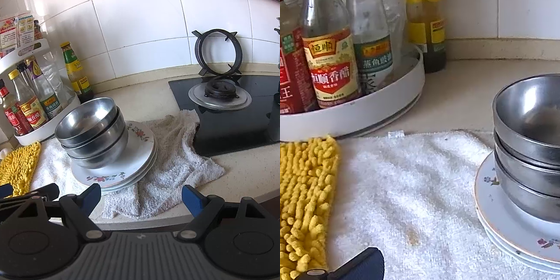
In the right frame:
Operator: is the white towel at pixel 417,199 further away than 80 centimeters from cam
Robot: nope
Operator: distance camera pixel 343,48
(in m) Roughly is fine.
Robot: The depth is 0.39 meters.
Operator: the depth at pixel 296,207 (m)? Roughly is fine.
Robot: Looks like 0.32 meters.
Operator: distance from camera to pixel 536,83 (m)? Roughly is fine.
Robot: Its depth is about 0.25 meters.
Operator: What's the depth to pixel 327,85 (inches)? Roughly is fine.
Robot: It's 16 inches away.
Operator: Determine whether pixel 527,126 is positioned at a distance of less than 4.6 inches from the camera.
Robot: nope
